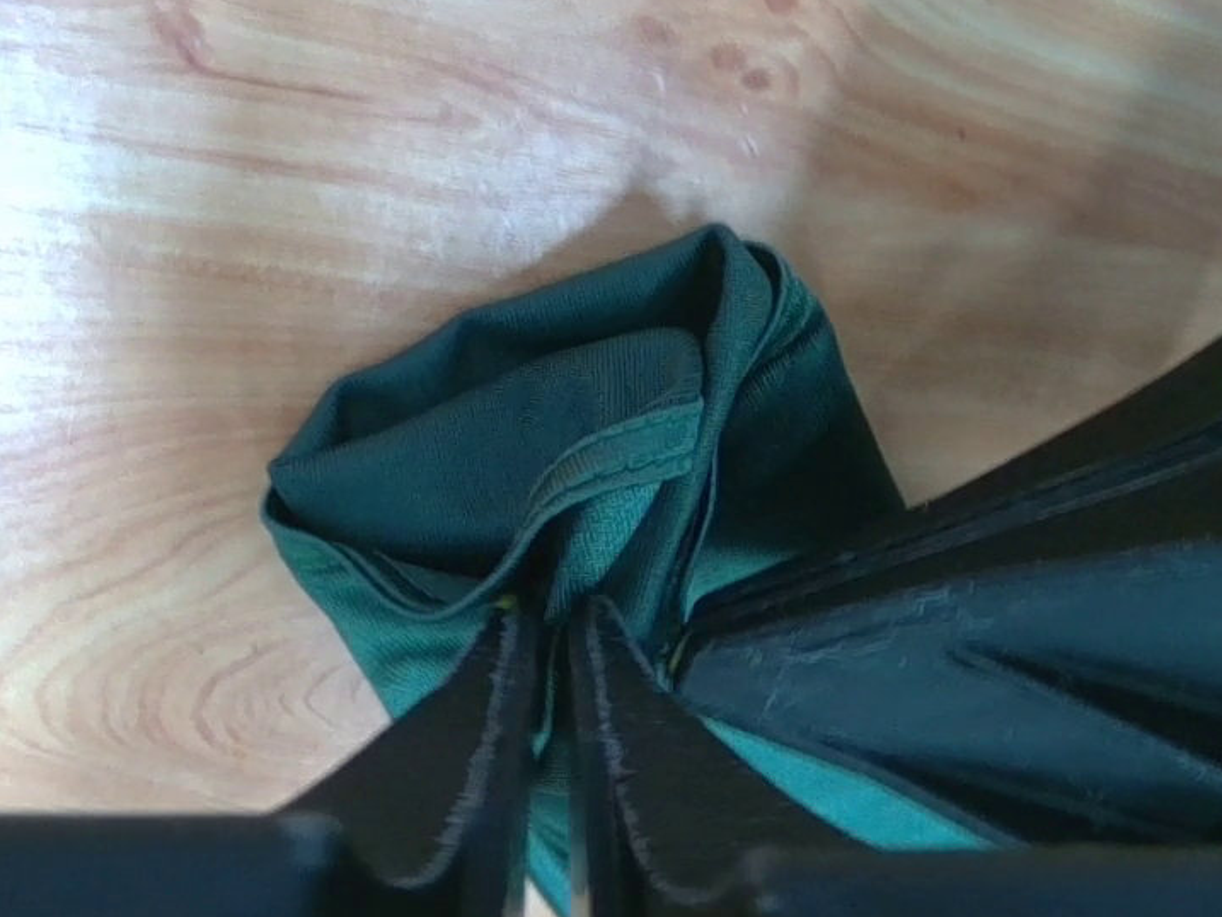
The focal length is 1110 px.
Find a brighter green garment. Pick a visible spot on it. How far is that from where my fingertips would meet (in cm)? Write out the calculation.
Where the fingertips would meet: at (554, 624), depth ≈ 14.9 cm
Brighter green garment: at (607, 444), depth ≈ 13.5 cm
Ahead = object depth − fingertip depth = 13.5 − 14.9 = -1.4 cm
Right of the fingertips ≈ 0.7 cm
Down from the fingertips ≈ -2.4 cm
Total distance = √(ahead² + right² + down²) = √((-1.4)² + 0.7² + (-2.4)²) = 2.9 cm
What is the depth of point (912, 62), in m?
0.159
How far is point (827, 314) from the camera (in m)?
0.171
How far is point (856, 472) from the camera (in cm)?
16.7
